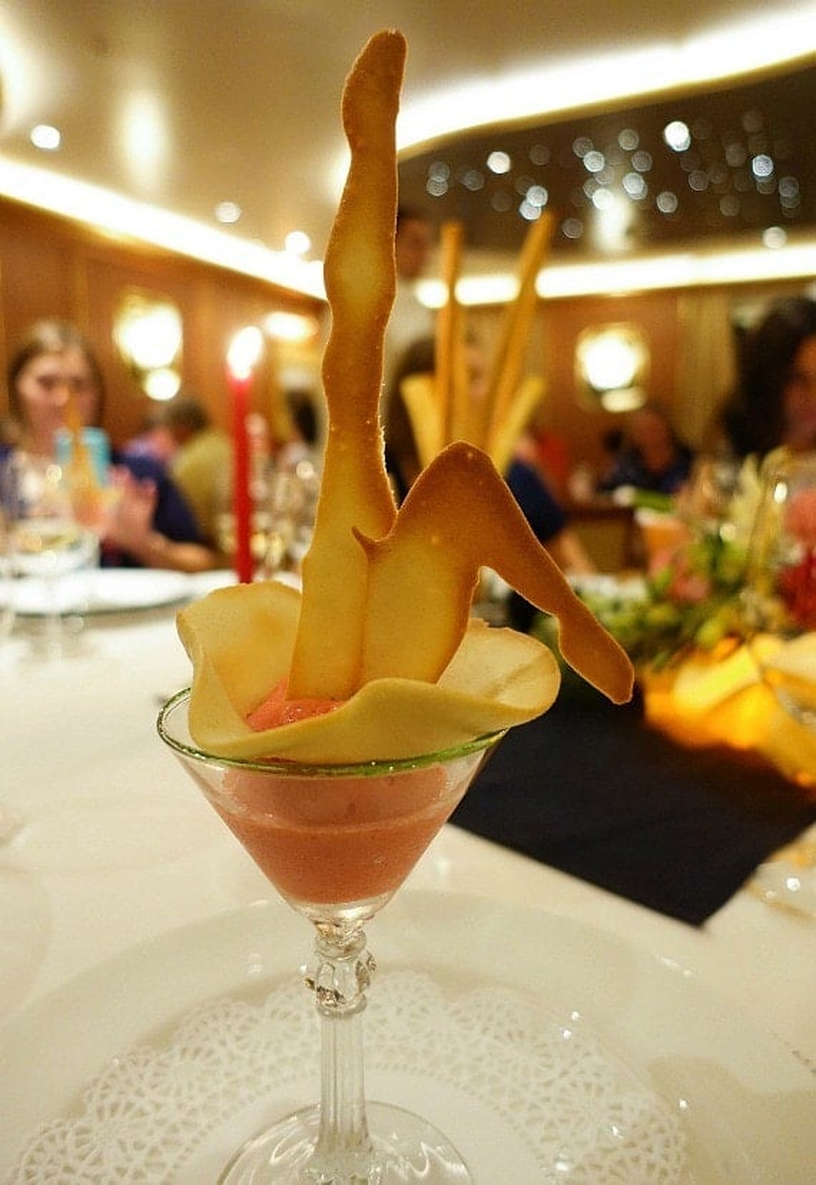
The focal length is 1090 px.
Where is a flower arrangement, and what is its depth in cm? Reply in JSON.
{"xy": [683, 588], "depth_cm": 67.9}
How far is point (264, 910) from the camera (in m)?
0.477
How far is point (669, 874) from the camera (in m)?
0.494
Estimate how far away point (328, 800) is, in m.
0.365
